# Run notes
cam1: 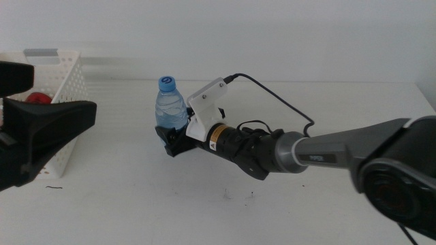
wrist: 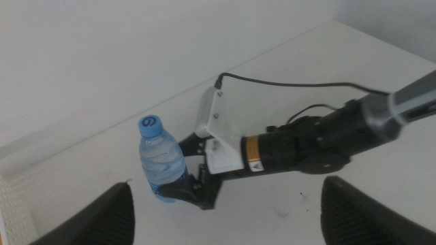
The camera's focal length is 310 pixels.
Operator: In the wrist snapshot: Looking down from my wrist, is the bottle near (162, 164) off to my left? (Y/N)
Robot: Y
